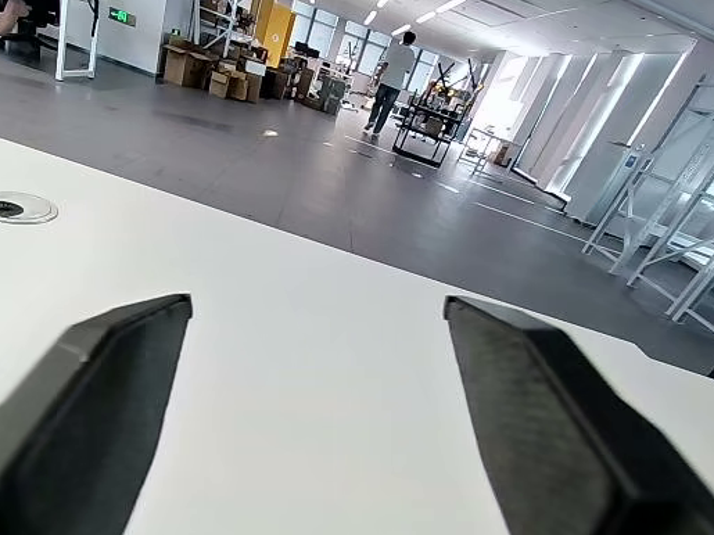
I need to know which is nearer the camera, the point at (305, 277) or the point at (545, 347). point at (545, 347)
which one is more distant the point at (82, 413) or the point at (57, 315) point at (57, 315)
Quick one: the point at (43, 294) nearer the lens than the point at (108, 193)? yes
